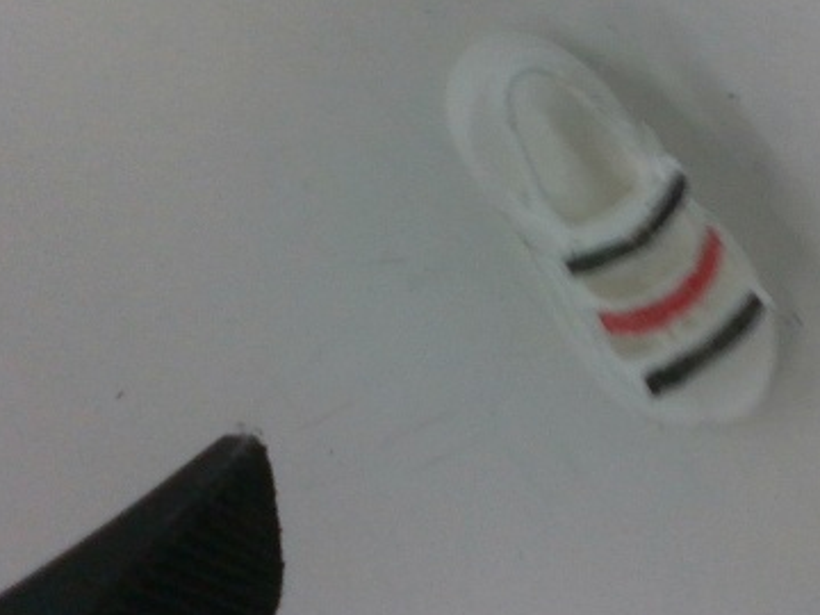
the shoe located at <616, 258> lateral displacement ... Right 14 millimeters
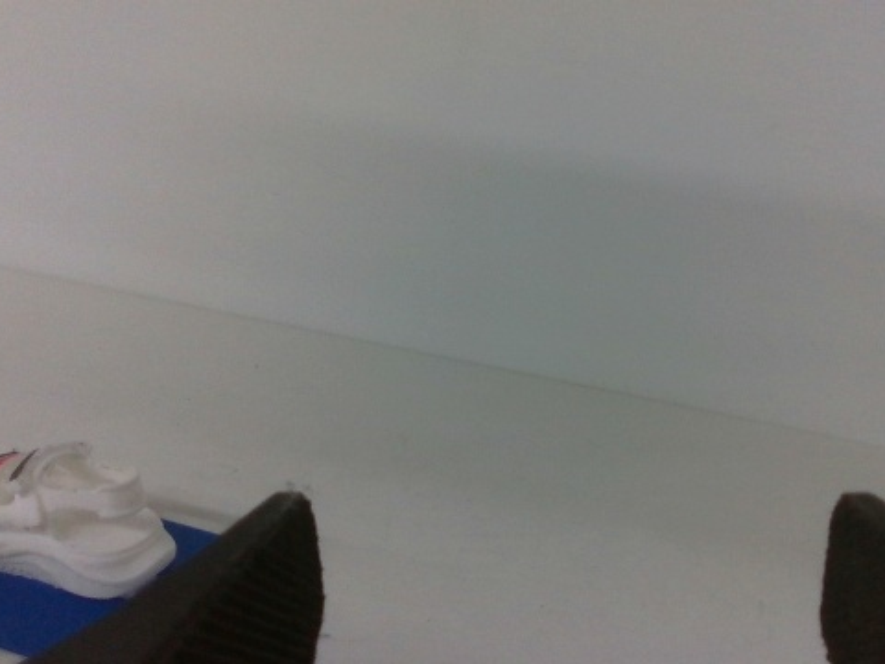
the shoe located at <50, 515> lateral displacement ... Left 226 millimeters
